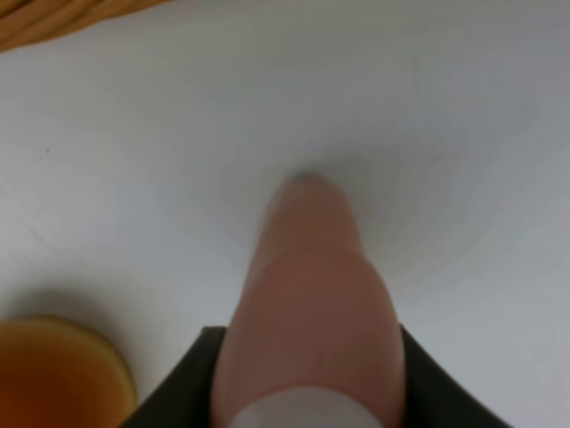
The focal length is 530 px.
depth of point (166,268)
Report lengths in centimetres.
Roughly 18.1 centimetres from the viewpoint.
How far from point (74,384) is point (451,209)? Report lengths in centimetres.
approx 12.8 centimetres
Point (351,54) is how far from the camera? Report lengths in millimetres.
It's 168 millimetres away.
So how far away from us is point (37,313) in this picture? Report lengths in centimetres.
18.4 centimetres or so.
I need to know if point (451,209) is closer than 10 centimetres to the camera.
no
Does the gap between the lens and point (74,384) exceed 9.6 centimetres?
yes
